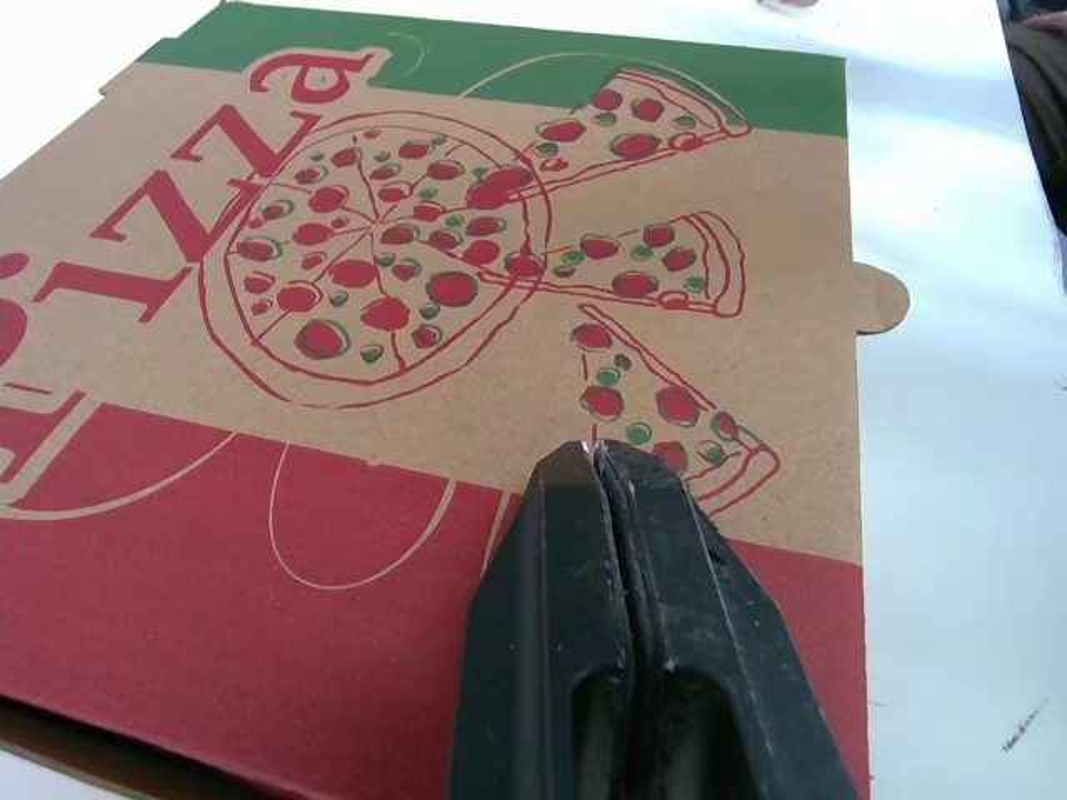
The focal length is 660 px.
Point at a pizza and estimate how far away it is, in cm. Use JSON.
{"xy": [636, 399], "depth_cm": 11.5}
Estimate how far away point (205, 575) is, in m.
0.096
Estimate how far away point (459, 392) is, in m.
0.118
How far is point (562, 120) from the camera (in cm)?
17.7
